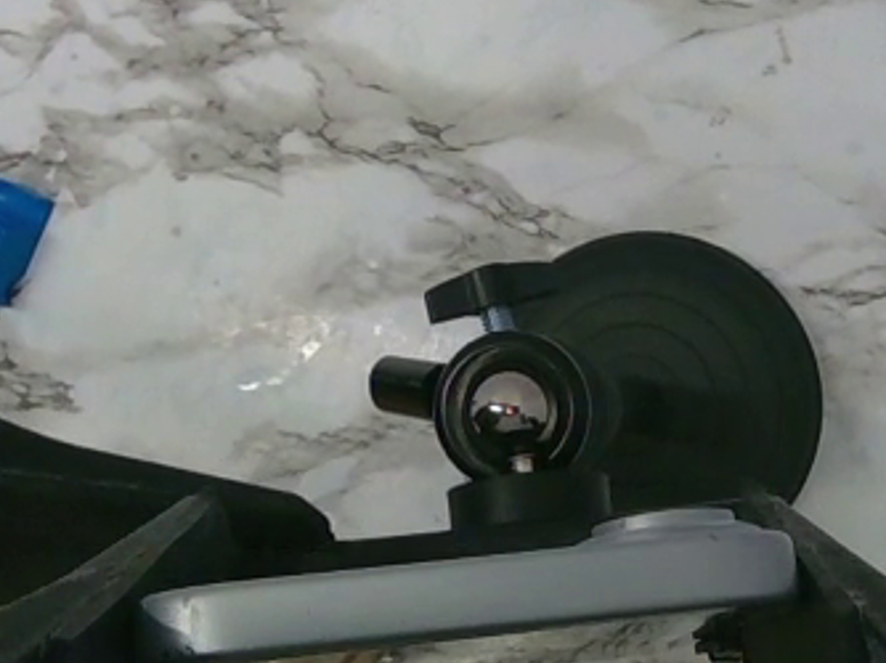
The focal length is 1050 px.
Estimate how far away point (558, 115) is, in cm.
36.1
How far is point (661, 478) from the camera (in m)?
0.33
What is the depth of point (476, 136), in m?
0.37
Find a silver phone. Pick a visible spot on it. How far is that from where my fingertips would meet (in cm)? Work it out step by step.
Where the fingertips would meet: at (484, 517), depth ≈ 14.9 cm
Silver phone: at (465, 592), depth ≈ 10.3 cm
Ahead = object depth - fingertip depth = 10.3 - 14.9 = -4.6 cm
Right of the fingertips ≈ 0.0 cm
Down from the fingertips ≈ 0.1 cm
Straight-line distance = sqrt(ahead^2 + right^2 + down^2) = sqrt((-4.6)^2 + 0.0^2 + 0.1^2) = 4.6 cm
